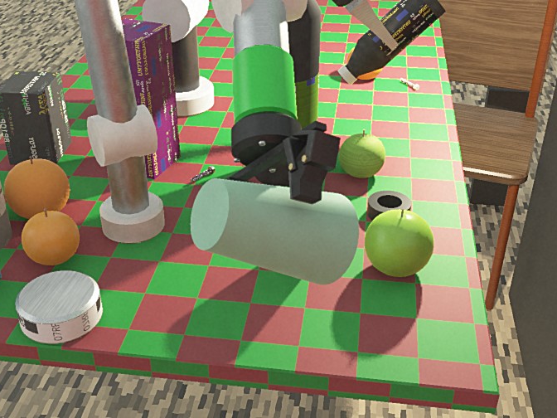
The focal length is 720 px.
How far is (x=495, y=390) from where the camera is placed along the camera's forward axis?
0.687 meters

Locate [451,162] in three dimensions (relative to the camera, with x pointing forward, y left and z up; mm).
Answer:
(1060, -252, 68)

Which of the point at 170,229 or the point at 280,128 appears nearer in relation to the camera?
the point at 280,128

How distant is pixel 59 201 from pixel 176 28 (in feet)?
1.172

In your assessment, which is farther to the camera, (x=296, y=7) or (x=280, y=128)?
(x=296, y=7)

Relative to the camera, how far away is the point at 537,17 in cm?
207.3

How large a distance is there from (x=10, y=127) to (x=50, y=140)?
0.058 m

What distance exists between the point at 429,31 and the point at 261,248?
1.152 m

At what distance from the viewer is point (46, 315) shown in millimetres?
721

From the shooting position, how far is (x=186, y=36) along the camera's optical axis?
1.137 m

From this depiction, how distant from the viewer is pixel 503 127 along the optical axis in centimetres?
216.1

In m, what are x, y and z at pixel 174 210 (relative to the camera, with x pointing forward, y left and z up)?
(0.949, 0.137, -0.002)

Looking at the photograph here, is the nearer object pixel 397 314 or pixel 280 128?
pixel 280 128

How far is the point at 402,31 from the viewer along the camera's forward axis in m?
1.052

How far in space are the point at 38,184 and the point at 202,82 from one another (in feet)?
1.367

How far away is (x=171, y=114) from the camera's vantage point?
1020 mm

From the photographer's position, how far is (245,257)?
51.7 cm
